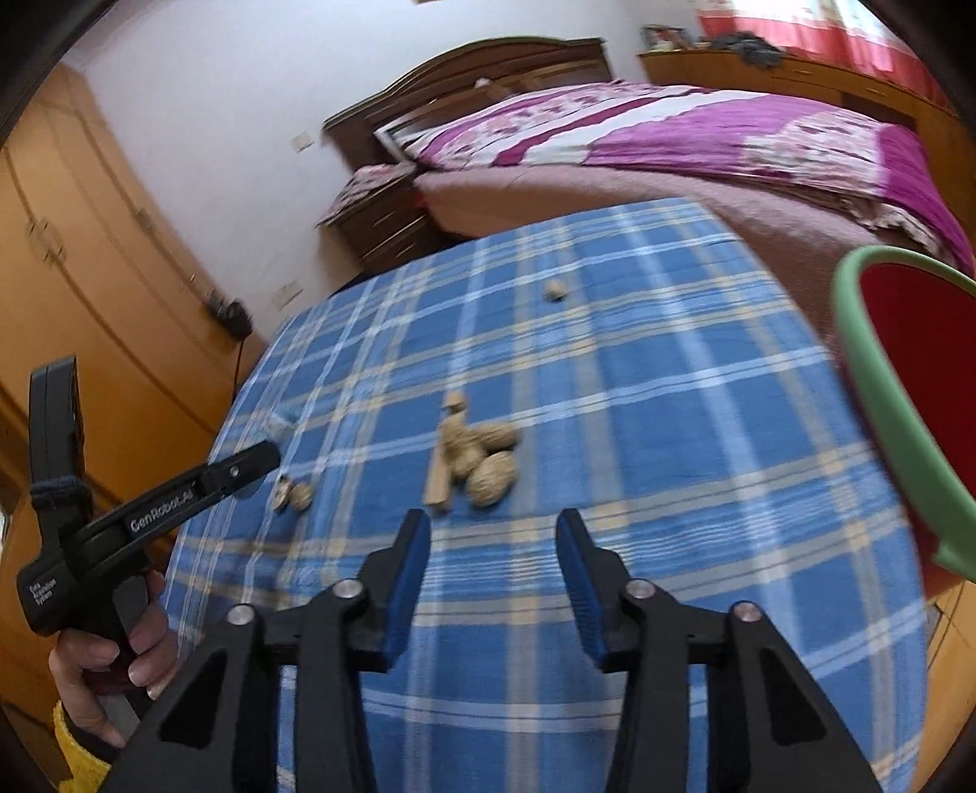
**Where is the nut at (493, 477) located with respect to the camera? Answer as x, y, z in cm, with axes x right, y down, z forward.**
[0.2, 2.6, 17.7]

